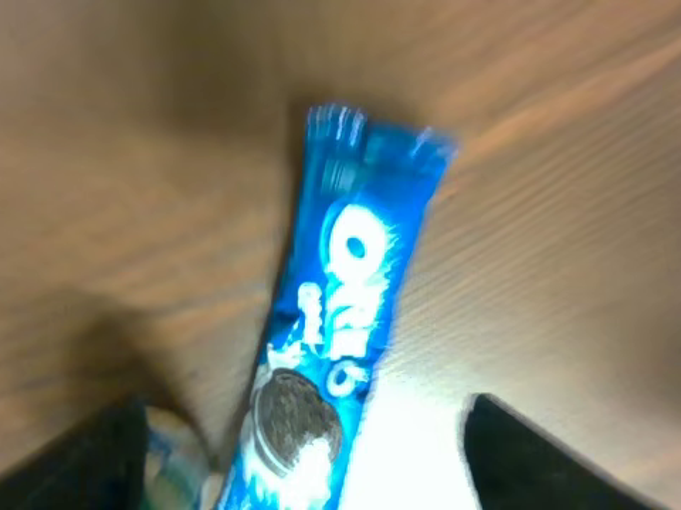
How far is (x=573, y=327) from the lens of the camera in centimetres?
23.3

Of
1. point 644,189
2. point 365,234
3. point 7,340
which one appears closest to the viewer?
point 365,234

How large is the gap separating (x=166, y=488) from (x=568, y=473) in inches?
6.06

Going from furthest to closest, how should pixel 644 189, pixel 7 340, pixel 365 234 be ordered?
pixel 644 189 → pixel 7 340 → pixel 365 234

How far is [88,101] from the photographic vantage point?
0.674ft

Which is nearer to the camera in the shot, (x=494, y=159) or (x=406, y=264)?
(x=406, y=264)

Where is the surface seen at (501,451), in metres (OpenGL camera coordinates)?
(0.026, -0.032, -0.078)

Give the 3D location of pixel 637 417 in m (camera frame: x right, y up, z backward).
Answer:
(0.147, -0.081, -0.240)

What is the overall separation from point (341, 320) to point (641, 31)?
19.4 centimetres

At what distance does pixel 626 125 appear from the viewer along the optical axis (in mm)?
228

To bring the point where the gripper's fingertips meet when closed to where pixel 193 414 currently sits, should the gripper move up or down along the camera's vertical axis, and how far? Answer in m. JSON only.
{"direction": "down", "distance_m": 0.045}

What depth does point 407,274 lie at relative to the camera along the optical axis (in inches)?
8.82

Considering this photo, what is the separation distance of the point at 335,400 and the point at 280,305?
0.155ft

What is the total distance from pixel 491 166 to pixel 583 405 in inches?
5.01

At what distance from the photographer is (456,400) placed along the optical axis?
0.757ft

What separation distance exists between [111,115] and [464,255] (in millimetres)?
180

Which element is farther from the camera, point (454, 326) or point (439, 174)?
point (454, 326)

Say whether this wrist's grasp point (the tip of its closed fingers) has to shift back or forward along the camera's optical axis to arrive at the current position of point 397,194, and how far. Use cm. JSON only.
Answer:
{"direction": "forward", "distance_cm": 9.9}

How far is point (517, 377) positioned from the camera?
0.763 feet

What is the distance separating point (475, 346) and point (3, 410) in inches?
9.25

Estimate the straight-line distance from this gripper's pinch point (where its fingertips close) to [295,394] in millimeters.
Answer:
106

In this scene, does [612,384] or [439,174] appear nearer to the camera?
[439,174]

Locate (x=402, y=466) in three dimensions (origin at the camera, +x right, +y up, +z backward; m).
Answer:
(0.030, -0.106, -0.231)

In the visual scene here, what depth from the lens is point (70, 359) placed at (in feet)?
0.701

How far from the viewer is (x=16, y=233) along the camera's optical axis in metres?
0.207

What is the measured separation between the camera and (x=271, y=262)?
21.8 cm

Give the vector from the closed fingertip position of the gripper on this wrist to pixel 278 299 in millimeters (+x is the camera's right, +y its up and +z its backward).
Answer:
(-19, 14, -110)
